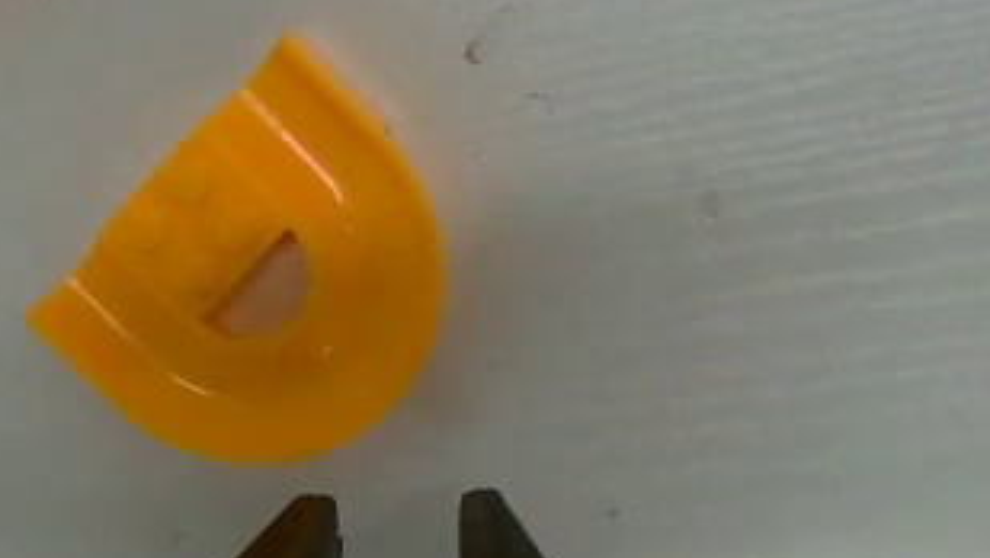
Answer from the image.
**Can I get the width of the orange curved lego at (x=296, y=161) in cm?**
4.8

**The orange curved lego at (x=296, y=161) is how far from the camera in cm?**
15.2

